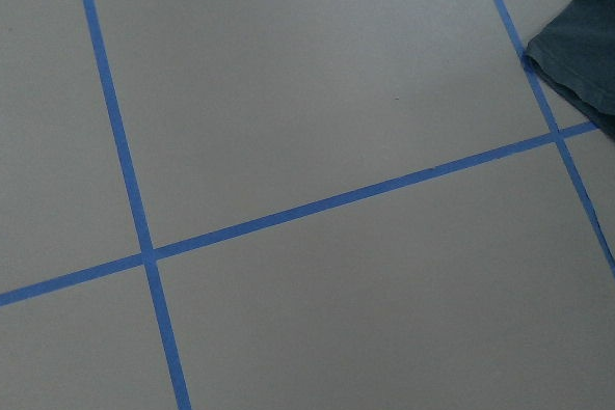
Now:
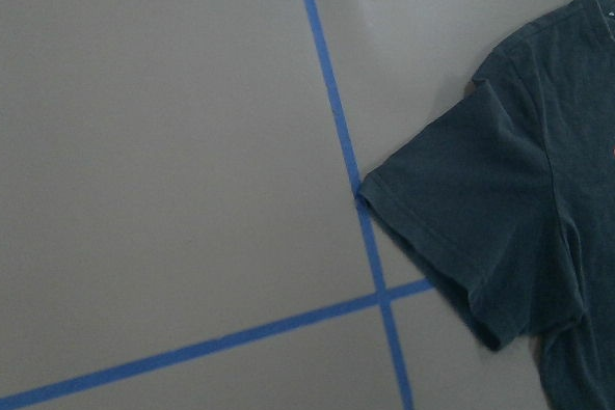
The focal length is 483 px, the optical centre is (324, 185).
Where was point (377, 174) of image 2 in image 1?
[539, 40]
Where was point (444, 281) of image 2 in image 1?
[606, 122]
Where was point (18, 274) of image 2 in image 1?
[280, 127]
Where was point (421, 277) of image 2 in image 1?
[586, 120]
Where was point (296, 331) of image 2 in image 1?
[492, 163]
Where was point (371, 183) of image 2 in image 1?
[535, 47]
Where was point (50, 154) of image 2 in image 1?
[287, 41]
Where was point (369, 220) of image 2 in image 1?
[536, 78]
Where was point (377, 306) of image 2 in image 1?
[554, 143]
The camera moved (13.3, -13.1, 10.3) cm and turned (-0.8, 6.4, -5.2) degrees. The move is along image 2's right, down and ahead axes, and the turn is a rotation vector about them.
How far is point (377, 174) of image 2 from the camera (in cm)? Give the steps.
Match in image 1: (539, 40)
Lens distortion: small
Corrected for the turn = (539, 40) rotated by (0.8, -6.4, 5.2) degrees = (490, 56)
Shift in y = 56 - 174 = -118 px
Pixels from centre = 56 - 185 = -129 px
Depth = (focal length * move down - pixels from centre * move ahead) / shift = (483 * (-13.1) - (-129) * 10.3) / (-118) = (-6327.3 - (-1328.7)) / (-118) = -4998.6 / (-118) = 42.4 cm
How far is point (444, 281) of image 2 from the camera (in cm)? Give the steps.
Match in image 1: (606, 122)
Lens distortion: small
Corrected for the turn = (606, 122) rotated by (0.8, -6.4, 5.2) degrees = (543, 141)
Shift in y = 141 - 281 = -140 px
Pixels from centre = 141 - 185 = -44 px
Depth = (focal length * move down - pixels from centre * move ahead) / shift = (483 * (-13.1) - (-44) * 10.3) / (-140) = (-6327.3 - (-453.2)) / (-140) = -5874.1 / (-140) = 42.0 cm
